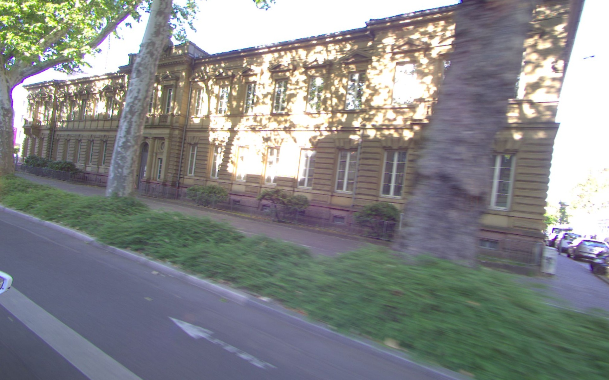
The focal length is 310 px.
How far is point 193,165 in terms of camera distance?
23.6 meters

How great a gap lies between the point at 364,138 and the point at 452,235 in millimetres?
12020

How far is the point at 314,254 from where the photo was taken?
857 cm

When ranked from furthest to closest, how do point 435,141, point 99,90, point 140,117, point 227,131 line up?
point 99,90 > point 227,131 > point 140,117 > point 435,141

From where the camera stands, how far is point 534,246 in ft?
39.3

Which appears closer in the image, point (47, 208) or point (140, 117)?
point (47, 208)

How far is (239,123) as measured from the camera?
68.8 feet

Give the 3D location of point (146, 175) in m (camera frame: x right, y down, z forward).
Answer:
(-12.47, -1.74, 24.48)

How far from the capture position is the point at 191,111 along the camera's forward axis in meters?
23.6

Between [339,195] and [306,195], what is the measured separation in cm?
210

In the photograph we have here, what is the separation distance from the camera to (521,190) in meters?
12.4

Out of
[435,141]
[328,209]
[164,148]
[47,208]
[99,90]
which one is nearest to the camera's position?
[435,141]

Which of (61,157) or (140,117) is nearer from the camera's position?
(140,117)

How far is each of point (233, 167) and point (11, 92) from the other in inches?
442

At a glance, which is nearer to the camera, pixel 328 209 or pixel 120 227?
pixel 120 227

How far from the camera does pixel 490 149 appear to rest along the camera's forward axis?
14.3 feet

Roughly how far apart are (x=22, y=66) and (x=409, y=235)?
1888cm

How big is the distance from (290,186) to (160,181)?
36.5ft

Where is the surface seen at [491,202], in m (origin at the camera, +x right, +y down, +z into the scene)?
(2.61, 0.05, 4.39)

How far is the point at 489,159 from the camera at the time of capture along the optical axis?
4.36 metres

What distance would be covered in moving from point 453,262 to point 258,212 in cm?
1609

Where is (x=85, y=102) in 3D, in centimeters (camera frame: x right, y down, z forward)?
(-2271, -955, 3232)

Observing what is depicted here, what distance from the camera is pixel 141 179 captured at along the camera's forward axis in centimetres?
2448
